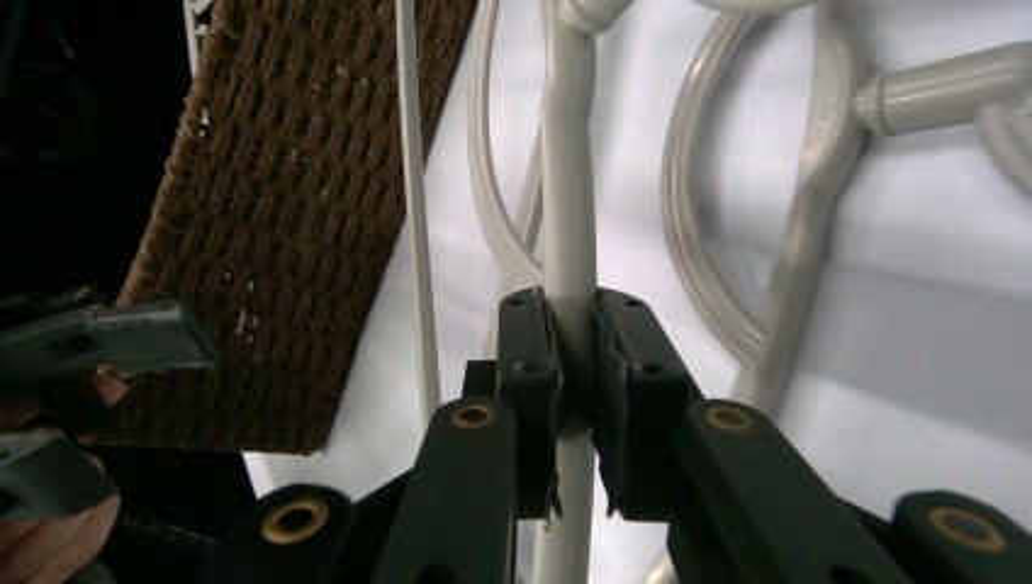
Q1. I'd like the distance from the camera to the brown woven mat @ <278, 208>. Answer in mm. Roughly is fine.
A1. 287 millimeters

